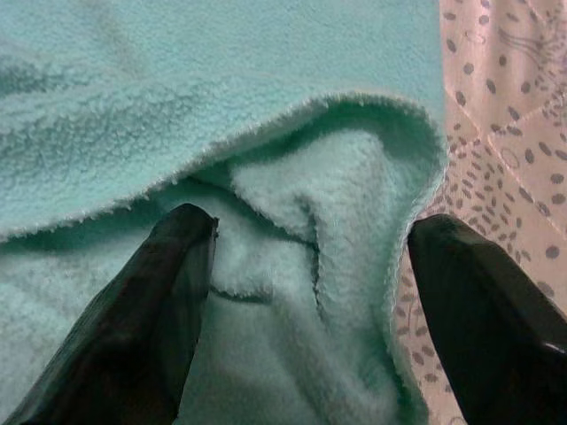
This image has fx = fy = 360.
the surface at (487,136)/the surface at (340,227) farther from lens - The surface at (487,136)
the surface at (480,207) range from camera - 15.9 cm
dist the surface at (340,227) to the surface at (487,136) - 12.8 cm
